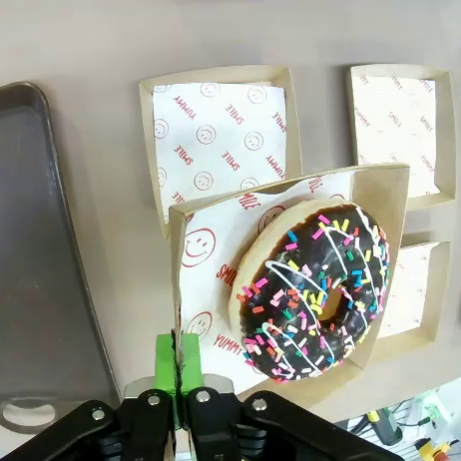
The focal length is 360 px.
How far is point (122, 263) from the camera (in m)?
0.363
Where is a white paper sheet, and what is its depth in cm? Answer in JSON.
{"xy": [219, 132], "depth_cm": 32.3}
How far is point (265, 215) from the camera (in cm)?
14.1
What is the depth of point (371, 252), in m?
0.149
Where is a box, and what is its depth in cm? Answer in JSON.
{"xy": [262, 75], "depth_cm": 30.5}
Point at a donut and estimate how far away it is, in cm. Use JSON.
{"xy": [322, 249], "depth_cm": 14.0}
